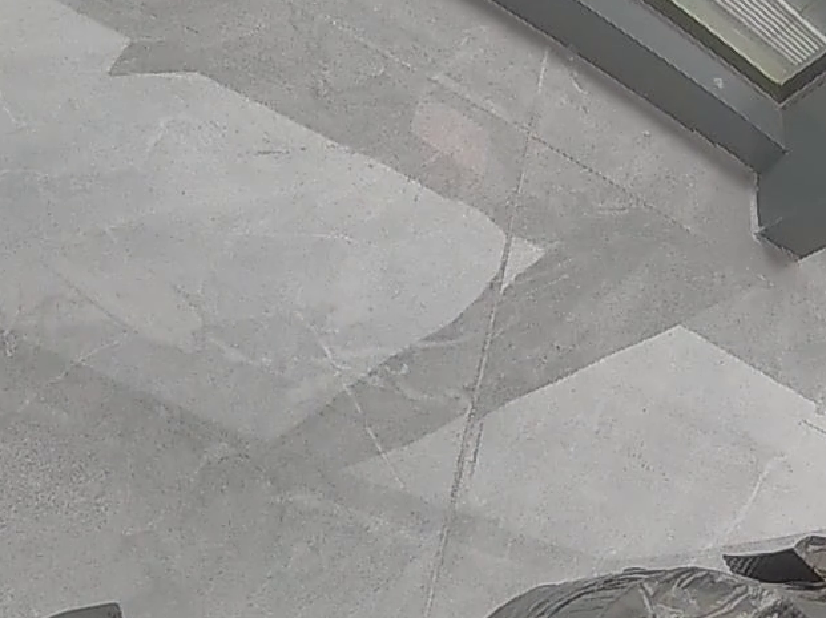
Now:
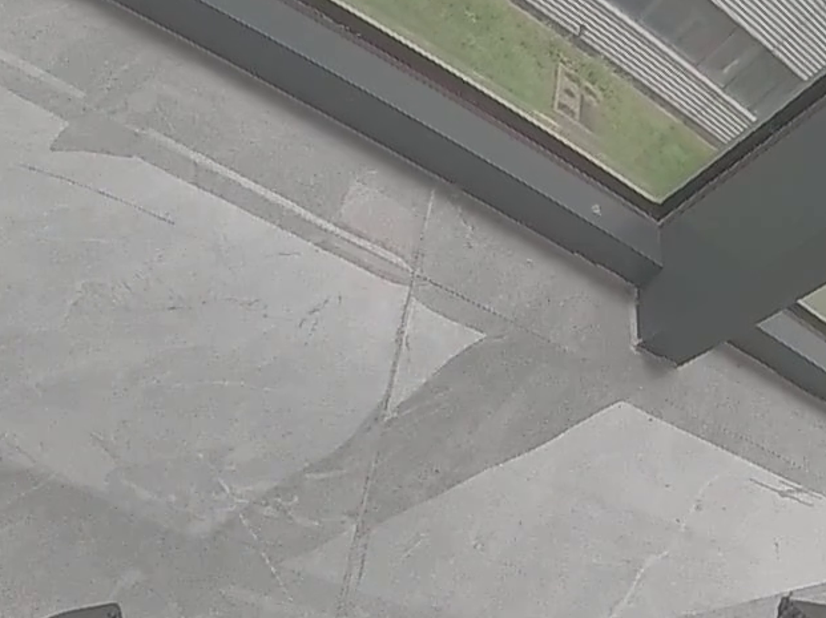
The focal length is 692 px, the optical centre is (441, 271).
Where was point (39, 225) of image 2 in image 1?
[117, 59]
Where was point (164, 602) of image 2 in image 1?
[255, 480]
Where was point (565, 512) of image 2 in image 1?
[688, 404]
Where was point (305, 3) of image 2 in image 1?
out of view
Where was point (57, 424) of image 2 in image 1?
[136, 275]
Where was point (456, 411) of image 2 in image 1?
[576, 285]
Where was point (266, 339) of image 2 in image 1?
[372, 193]
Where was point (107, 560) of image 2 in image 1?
[190, 429]
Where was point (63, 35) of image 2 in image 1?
out of view
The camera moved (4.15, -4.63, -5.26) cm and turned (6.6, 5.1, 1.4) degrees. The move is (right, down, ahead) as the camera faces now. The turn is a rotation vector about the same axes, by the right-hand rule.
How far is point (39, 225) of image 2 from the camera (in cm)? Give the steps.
Match in image 1: (117, 59)
Lens distortion: too large to triangulate
Depth ≈ 42.4 cm
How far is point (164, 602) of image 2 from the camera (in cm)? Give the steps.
Match in image 1: (255, 480)
Lens distortion: too large to triangulate
Depth ≈ 36.0 cm
